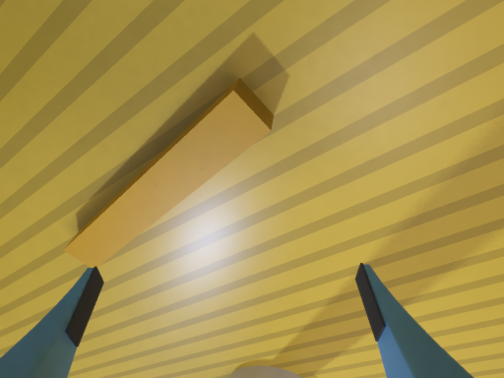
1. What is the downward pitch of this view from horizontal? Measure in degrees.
53
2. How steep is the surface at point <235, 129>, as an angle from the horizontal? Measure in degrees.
0
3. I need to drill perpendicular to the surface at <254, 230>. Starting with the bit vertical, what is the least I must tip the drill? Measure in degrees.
0
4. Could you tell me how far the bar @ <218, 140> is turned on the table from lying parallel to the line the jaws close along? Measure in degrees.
44
